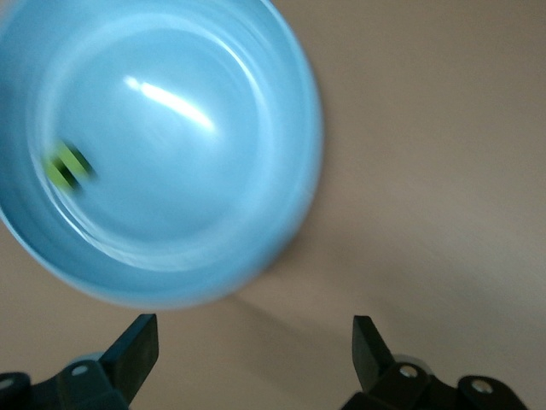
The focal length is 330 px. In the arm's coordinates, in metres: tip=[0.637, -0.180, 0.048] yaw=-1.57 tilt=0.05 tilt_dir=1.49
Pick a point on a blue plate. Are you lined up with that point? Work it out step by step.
Blue plate: pixel (182, 102)
Where the gripper would land: (263, 297)
Gap right in the picture ≈ -0.046 m
Gap up in the picture ≈ 0.124 m
Picture right, in the arm's axes = (cos(yaw), sin(yaw)) = (cos(-1.57), sin(-1.57)) = (0.001, -1.000)
Picture up, in the arm's axes = (-sin(yaw), cos(yaw)) = (1.000, 0.001)
Move = gap right × picture right + gap up × picture up = -0.046 × (0.001, -1.000) + 0.124 × (1.000, 0.001) = (0.124, 0.046) m
Goal = tip + move = (0.637, -0.180) + (0.124, 0.046) = (0.761, -0.134) m
Distance to move = √(0.124² + 0.046²) = 0.132 m
Lined up (within 0.02 m)? 0.132 ≥ 0.02, so no
